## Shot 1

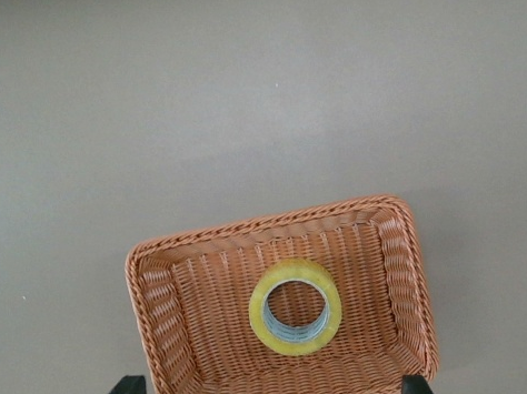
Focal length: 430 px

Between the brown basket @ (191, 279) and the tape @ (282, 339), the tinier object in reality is the tape.
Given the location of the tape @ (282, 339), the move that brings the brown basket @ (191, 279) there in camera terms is 11.9 cm right, 6.9 cm down and 3.2 cm back.
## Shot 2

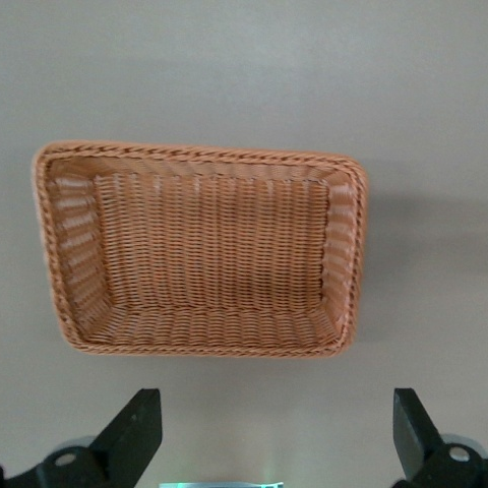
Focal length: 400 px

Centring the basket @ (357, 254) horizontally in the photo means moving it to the left.
